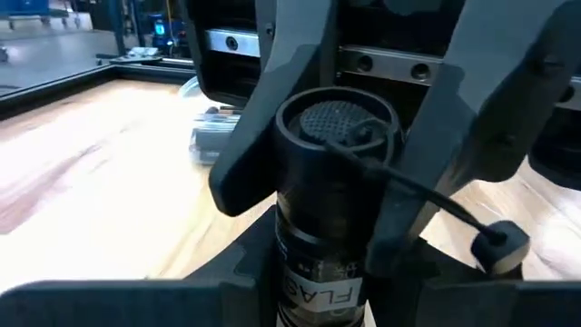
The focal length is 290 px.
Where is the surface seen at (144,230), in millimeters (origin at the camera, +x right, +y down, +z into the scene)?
(-94, 40, 184)

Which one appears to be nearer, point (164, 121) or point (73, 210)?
point (73, 210)

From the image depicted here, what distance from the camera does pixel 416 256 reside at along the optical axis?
67 mm

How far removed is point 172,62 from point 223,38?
466 mm

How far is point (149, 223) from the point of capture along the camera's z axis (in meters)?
0.190

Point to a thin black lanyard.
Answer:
(445,204)

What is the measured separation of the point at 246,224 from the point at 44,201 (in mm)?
141

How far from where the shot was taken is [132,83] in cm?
46.2

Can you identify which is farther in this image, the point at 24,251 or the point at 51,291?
the point at 24,251

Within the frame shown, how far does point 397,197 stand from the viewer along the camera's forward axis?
60mm

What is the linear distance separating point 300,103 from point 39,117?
0.381 meters

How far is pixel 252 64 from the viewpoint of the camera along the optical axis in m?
0.132

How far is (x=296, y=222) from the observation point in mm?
68

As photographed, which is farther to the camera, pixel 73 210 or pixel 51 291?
pixel 73 210

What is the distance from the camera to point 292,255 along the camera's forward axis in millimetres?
72

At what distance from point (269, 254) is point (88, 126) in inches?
12.86

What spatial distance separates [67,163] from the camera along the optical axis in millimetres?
246

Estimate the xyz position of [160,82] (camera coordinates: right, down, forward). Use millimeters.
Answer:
(-214, -135, 471)
